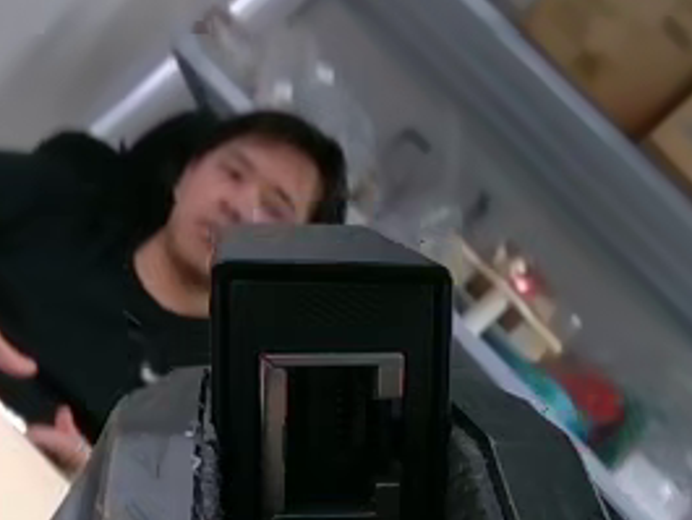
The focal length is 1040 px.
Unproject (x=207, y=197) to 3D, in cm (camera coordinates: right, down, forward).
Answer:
(-15.0, -6.6, 110.3)

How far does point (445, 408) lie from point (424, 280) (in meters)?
0.010

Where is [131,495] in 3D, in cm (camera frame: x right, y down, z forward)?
(-1.5, 1.6, 7.0)

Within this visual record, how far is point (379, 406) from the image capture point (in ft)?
0.267

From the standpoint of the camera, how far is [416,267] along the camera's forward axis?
0.084 metres

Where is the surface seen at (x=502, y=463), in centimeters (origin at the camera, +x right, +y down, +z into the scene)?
(1.1, 1.5, 7.6)

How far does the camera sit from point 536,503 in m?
0.072

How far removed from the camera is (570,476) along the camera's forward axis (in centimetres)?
7.6

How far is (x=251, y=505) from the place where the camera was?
79mm

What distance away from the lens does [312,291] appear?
0.268 feet

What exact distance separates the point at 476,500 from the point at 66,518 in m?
0.029

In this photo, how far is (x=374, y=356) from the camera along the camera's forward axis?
82mm

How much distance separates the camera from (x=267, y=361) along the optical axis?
8.1cm

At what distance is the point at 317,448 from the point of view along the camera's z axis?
8.0 centimetres
